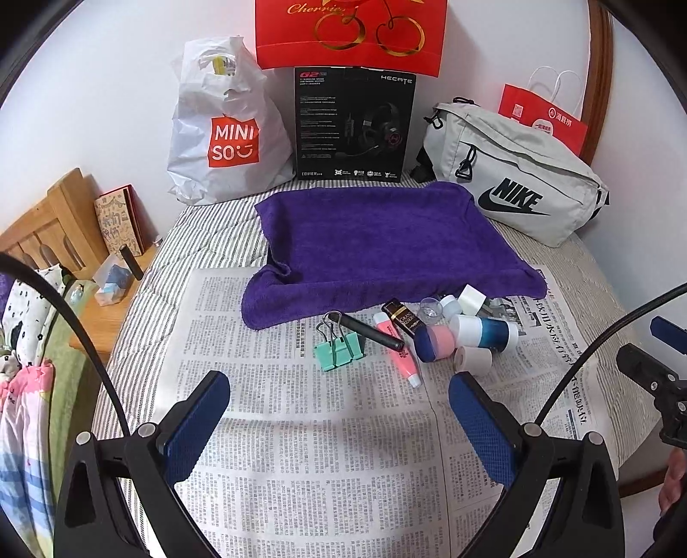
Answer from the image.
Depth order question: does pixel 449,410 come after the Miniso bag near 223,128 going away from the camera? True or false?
false
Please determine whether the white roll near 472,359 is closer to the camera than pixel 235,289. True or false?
true
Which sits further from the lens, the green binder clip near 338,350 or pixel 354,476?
the green binder clip near 338,350
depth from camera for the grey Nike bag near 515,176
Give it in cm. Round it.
35 cm
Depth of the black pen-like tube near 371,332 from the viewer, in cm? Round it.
26 cm
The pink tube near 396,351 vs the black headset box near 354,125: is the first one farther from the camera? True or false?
false
